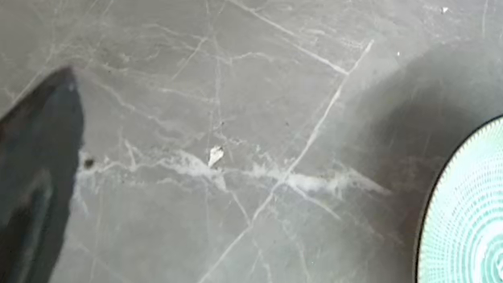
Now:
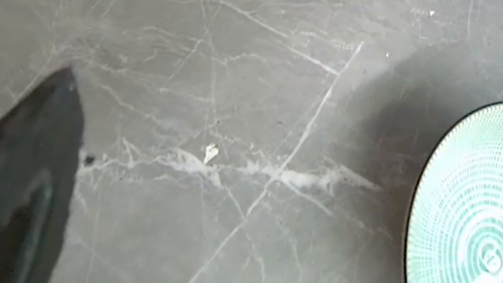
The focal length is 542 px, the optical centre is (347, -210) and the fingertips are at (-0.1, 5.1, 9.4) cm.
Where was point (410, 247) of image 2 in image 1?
[422, 257]
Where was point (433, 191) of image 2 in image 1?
[446, 199]
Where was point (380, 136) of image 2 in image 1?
[390, 138]
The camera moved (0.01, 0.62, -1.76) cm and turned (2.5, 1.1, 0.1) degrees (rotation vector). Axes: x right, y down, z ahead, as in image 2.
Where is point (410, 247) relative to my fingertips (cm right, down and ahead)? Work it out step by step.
Match in image 1: (422, 257)
Lens distortion: small
Corrected for the turn = (422, 257) rotated by (-2.5, -1.1, -0.1) degrees = (415, 298)
Shift in y = 298 - 247 = 51 px
Pixels from centre = 298 - (-210) = 508 px
Depth = (focal length * move down - pixels from centre * move ahead) / shift = (542 * 0.62 - 508 * (-1.76)) / 51 = (336.04 - (-894.08)) / 51 = 1230.12 / 51 = 24.1 cm
Right of the camera: about 2.9 cm
Down from the camera: about 19.0 cm
Offset = (right, down, depth) - fingertips = (2.9, 19.0, 24.1) - (-0.1, 5.1, 9.4) = (3.0, 13.9, 14.7) cm
Would closing now pinch that exact spot? no
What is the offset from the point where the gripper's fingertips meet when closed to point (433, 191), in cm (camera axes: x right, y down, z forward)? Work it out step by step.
Match in image 1: (446, 199)
Lens distortion: small
Corrected for the turn = (446, 199) rotated by (-2.5, -1.1, -0.1) degrees = (439, 236)
Shift in y = 236 - 191 = 45 px
Pixels from centre = 236 - (-210) = 446 px
Depth = (focal length * move down - pixels from centre * move ahead) / shift = (542 * 0.62 - 446 * (-1.76)) / 45 = (336.04 - (-784.96)) / 45 = 1121 / 45 = 24.9 cm
Right of the camera: about 4.0 cm
Down from the camera: about 17.2 cm
Offset = (right, down, depth) - fingertips = (4.0, 17.2, 24.9) - (-0.1, 5.1, 9.4) = (4.1, 12.1, 15.5) cm
Would closing now pinch that exact spot? no
